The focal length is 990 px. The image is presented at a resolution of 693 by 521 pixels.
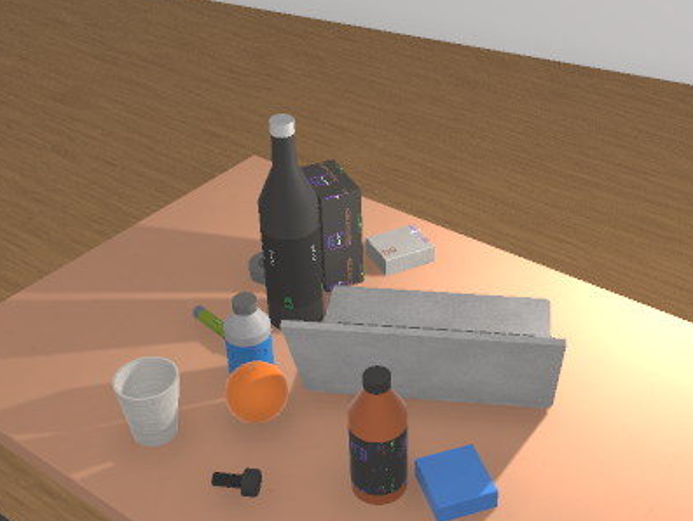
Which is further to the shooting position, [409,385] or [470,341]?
[409,385]

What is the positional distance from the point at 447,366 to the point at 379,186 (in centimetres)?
175.2

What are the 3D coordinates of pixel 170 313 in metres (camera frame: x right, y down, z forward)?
(-0.242, 0.073, 1.390)

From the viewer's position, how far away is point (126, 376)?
1.181 meters

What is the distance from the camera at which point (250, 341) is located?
1209mm

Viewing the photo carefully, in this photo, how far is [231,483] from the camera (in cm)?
111.2

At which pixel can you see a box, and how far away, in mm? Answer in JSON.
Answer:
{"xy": [400, 249], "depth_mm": 1446}

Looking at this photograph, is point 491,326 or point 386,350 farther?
point 491,326

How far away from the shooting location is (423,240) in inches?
57.59

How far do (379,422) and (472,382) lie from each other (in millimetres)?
171

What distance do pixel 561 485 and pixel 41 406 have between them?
634 mm

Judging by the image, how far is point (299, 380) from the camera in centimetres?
126.8

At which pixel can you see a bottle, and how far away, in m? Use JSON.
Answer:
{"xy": [247, 333], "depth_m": 1.205}

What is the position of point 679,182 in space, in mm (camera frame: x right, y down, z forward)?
(971, -224, 2805)

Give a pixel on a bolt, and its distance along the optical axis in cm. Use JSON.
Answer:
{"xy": [241, 481], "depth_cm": 110.0}

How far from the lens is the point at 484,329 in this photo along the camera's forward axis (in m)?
1.315

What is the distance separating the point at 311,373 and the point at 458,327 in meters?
0.233

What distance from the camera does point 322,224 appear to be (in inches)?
53.09

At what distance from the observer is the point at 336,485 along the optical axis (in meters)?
1.125

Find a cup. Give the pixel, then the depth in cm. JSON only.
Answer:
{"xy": [156, 411], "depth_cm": 114.7}
